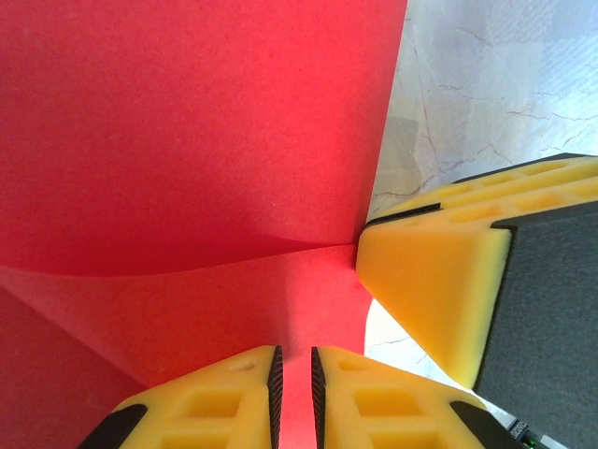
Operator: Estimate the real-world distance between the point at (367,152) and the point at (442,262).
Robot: around 37 mm
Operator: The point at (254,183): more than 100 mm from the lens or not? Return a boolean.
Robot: false
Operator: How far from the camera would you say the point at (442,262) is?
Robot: around 76 mm
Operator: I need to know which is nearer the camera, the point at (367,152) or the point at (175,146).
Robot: the point at (175,146)
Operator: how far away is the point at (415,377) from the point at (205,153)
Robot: around 59 mm
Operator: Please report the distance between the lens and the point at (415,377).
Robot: around 72 mm
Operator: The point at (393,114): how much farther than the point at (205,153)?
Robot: around 33 mm
